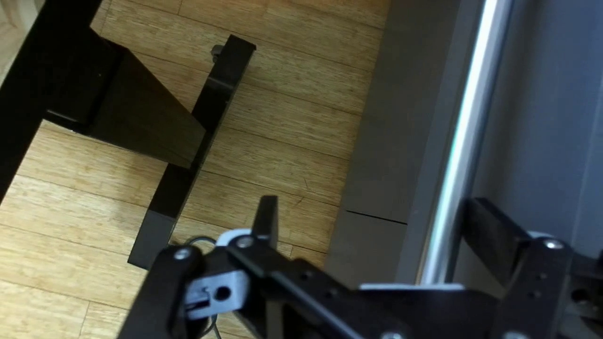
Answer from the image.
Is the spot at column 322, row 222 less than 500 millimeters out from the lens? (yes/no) No
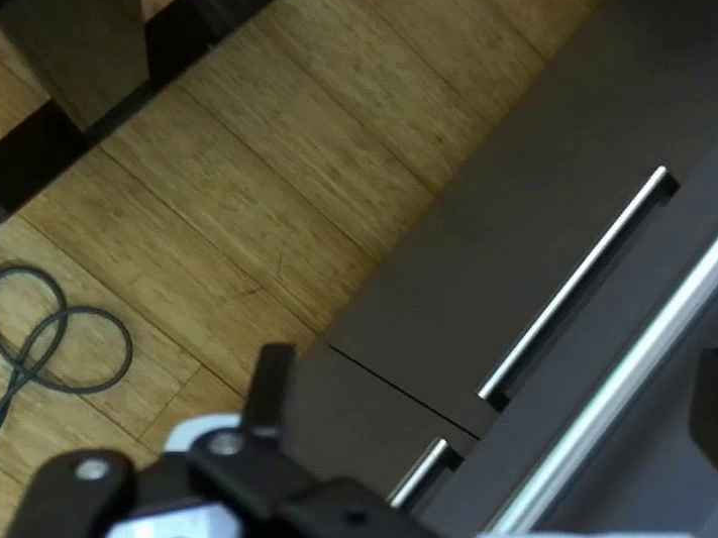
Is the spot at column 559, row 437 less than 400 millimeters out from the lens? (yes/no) Yes
